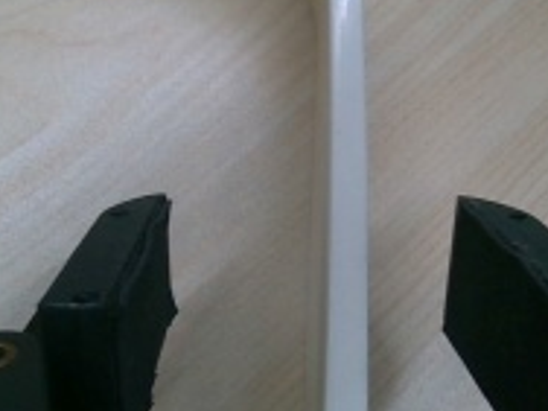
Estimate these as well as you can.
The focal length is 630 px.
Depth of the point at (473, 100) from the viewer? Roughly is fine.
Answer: Roughly 15 centimetres.
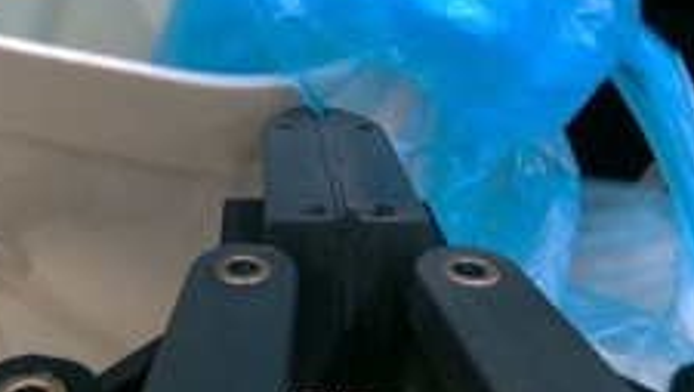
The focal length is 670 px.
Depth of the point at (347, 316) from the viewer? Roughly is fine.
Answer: Roughly 9 centimetres.
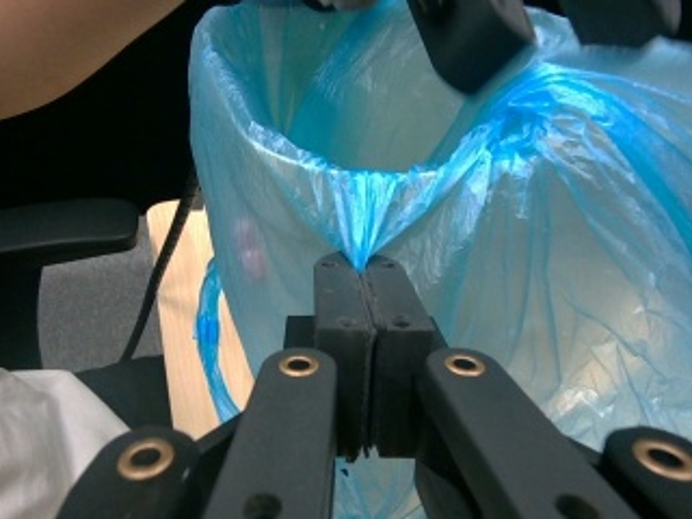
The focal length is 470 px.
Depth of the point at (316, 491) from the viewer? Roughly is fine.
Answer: Roughly 5 centimetres.
